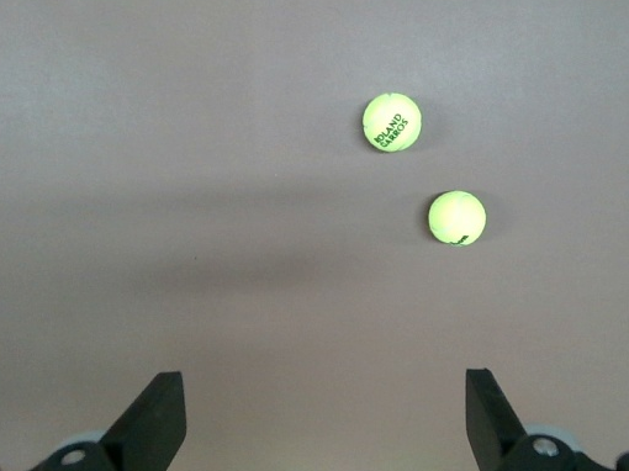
the plain ball at (x=455, y=216) span across ... 6.9cm
est. distance the printed ball at (x=394, y=123) to the plain ball at (x=455, y=216) ... 13.1cm
estimated depth of the plain ball at (x=455, y=216) ... 56.5cm
